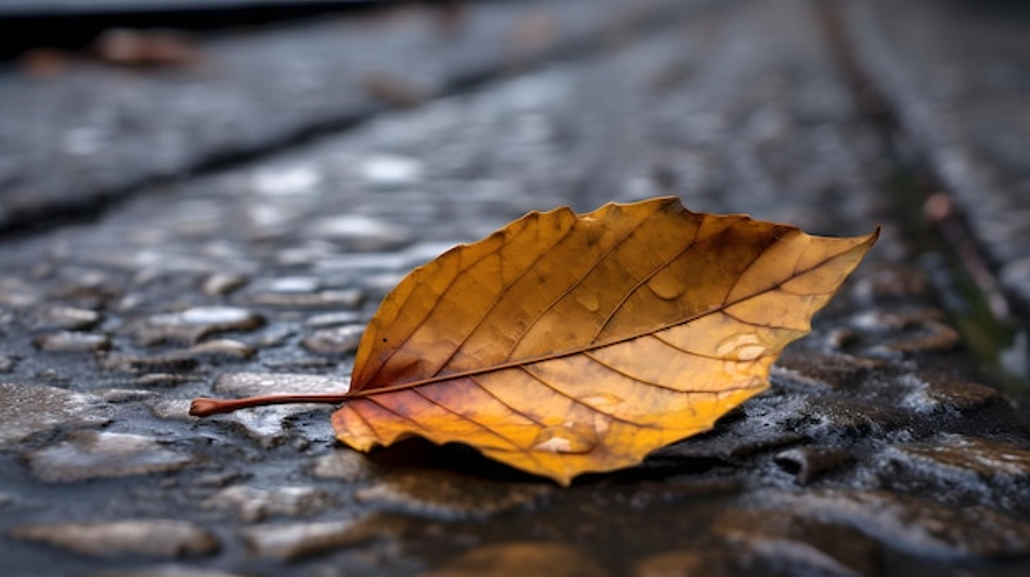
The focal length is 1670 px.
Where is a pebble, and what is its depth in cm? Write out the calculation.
Location: (124, 538)
Endpoints: (9, 533), (218, 541)
Size in pixels = √((218 - 9)² + (541 - 533)²) = 209 px
Physical size ≈ 2.5 cm
Distance = focal length × physical size / size in pixels = 1670 × 2.5 / 209 = 20.0 cm
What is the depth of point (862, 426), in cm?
23.5
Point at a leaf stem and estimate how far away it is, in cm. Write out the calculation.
Location: (259, 401)
Endpoints: (190, 408), (347, 396)
Size in pixels = √((347 - 190)² + (408 - 396)²) = 157 px
Physical size ≈ 2.2 cm
Distance = focal length × physical size / size in pixels = 1670 × 2.2 / 157 = 23.4 cm
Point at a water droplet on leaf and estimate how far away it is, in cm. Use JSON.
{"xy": [565, 439], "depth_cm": 21.4}
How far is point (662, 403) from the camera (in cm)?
21.9
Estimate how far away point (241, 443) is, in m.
0.228
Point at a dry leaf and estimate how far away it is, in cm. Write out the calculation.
Location: (588, 336)
Endpoints: (237, 405), (869, 247)
Size in pixels = √((869 - 237)² + (405 - 247)²) = 651 px
Physical size ≈ 8.9 cm
Distance = focal length × physical size / size in pixels = 1670 × 8.9 / 651 = 22.8 cm
